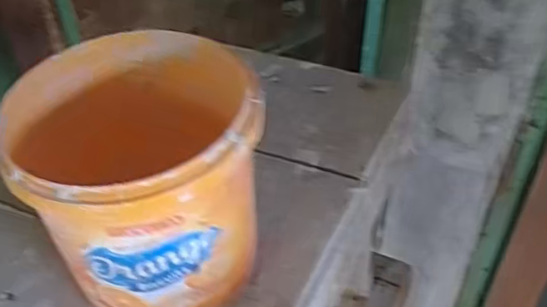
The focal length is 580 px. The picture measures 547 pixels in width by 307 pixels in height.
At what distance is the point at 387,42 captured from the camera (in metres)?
0.758

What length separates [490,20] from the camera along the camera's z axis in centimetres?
70.4

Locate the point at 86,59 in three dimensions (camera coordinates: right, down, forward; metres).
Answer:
(-0.135, -0.068, 0.417)

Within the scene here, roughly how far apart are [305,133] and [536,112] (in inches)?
14.03

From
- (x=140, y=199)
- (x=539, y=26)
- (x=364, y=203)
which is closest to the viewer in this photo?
(x=140, y=199)

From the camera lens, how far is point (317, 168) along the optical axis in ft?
1.782

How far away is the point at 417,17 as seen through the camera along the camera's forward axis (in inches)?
28.85

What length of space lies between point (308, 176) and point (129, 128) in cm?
17.6

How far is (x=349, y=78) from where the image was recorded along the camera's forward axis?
0.620 meters

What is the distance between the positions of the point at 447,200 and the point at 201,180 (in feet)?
2.150

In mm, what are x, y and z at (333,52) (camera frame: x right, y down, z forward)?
(138, -231, 1345)

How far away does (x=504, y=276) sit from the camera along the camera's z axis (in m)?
0.947

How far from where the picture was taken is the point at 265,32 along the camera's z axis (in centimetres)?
126.1

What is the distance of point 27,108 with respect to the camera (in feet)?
1.274

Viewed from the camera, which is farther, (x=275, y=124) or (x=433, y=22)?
(x=433, y=22)

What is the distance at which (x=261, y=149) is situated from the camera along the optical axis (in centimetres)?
55.6

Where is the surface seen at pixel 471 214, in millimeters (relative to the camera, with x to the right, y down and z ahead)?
(306, 95, 898)

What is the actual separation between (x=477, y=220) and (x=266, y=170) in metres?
0.491

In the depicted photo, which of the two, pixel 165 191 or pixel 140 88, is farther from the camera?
pixel 140 88

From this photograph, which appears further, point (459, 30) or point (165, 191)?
point (459, 30)

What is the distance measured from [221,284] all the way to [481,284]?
27.81 inches

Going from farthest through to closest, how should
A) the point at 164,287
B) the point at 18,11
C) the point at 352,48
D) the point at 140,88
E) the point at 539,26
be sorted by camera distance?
the point at 352,48
the point at 18,11
the point at 539,26
the point at 140,88
the point at 164,287

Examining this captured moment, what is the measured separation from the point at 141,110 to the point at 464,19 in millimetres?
445
